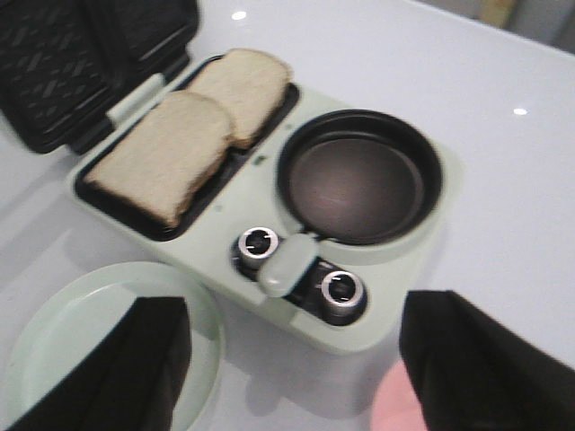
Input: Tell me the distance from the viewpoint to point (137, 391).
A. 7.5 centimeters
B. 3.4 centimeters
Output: A
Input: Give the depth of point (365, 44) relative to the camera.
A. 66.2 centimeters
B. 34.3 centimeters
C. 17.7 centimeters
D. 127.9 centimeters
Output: A
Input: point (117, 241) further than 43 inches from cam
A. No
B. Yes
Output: A
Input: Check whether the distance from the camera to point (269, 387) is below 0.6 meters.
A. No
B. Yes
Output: B
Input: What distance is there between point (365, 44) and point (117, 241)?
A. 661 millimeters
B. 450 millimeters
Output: B
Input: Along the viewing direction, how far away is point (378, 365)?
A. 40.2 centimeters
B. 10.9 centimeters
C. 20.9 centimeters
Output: A
